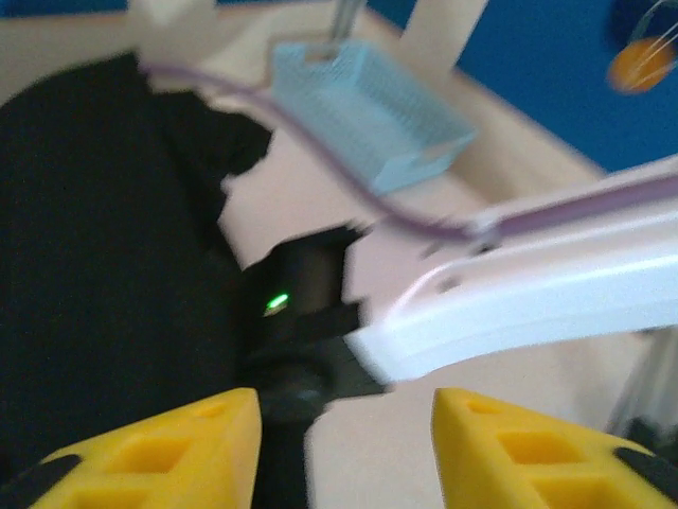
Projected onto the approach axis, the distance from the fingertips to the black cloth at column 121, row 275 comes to 0.094 m.
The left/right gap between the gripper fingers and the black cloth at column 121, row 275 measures 0.100 m left.
